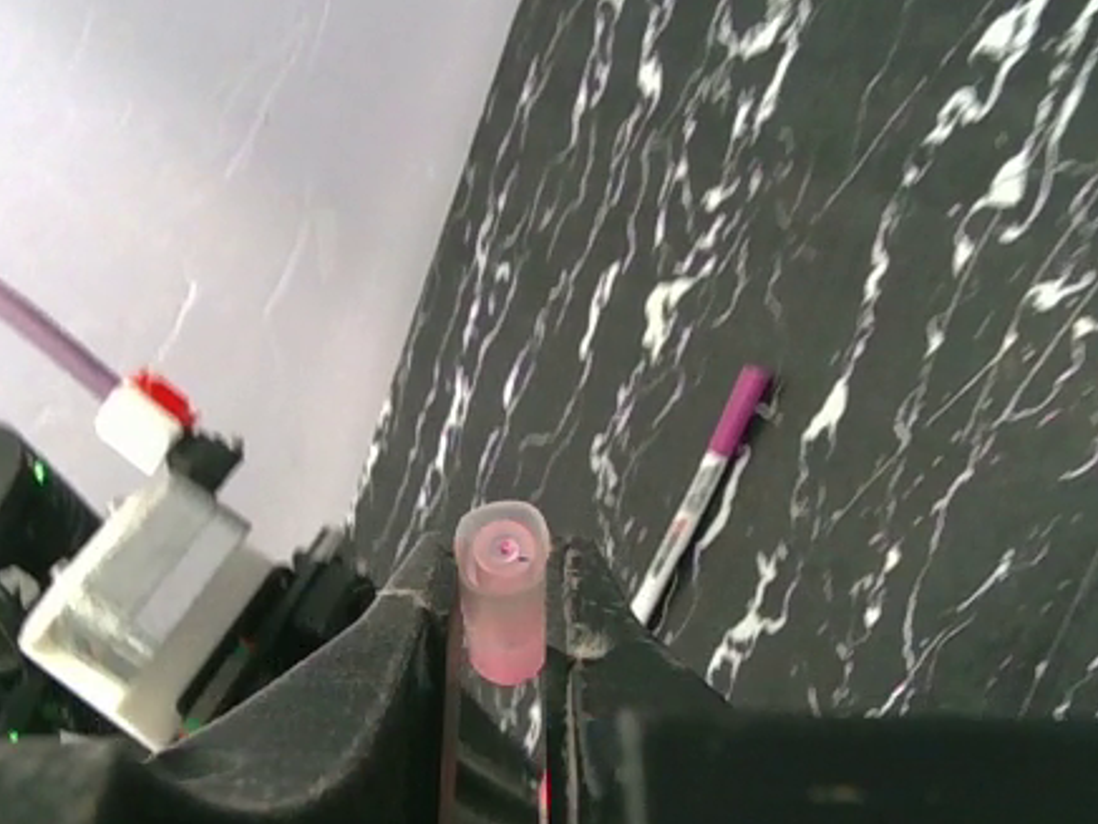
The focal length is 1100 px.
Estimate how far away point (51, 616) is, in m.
0.24
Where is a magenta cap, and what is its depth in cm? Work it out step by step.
Location: (751, 389)
Edges: (720, 453), (759, 369)
Apparent span = √((759 - 720)² + (453 - 369)²) = 93 px
Actual span ≈ 4.0 cm
Distance = focal length · actual span / apparent span = 1100 · 4.0 / 93 = 47.3 cm
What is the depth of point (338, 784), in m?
0.06
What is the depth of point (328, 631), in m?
0.29
